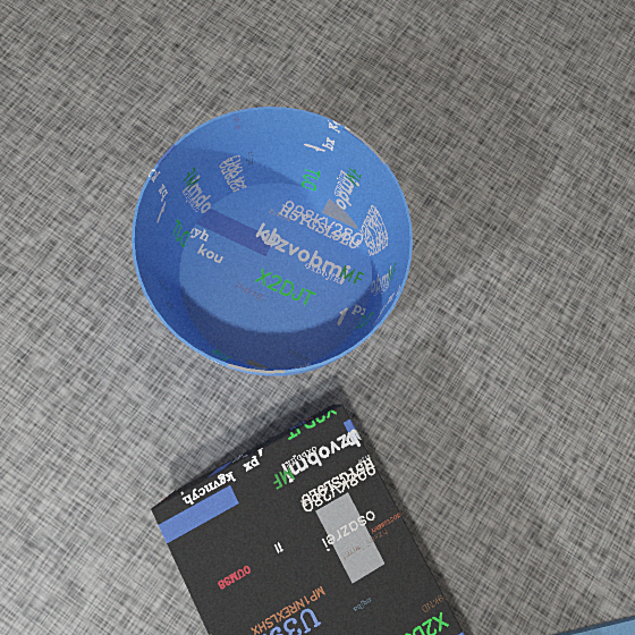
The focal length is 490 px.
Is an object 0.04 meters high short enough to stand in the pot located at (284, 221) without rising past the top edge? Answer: Yep
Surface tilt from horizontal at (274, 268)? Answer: Roughly 0 deg
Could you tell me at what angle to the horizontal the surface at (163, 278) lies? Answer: Roughly 84 deg
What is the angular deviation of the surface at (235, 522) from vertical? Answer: Roughly 90 deg
